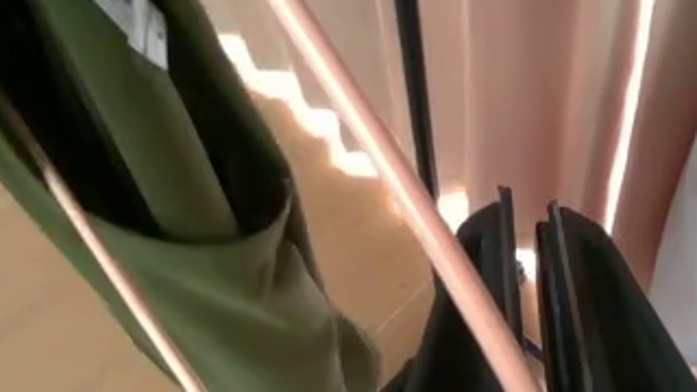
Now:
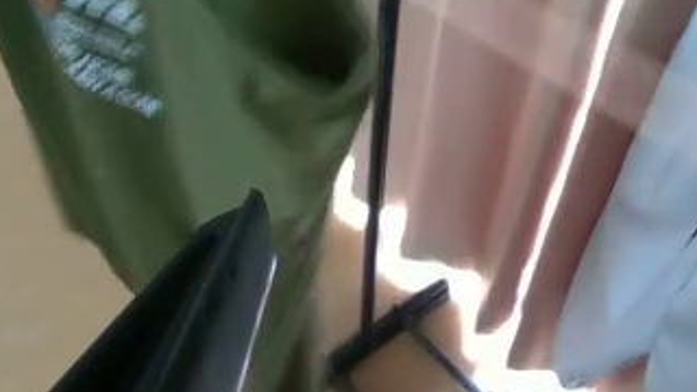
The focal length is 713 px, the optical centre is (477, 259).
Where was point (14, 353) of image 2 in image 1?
out of view
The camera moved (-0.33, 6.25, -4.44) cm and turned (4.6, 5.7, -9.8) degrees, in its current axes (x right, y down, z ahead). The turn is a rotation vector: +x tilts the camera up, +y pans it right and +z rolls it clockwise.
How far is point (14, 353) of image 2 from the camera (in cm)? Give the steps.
In image 1: out of view, so can't triangulate
Depth: about 114.0 cm
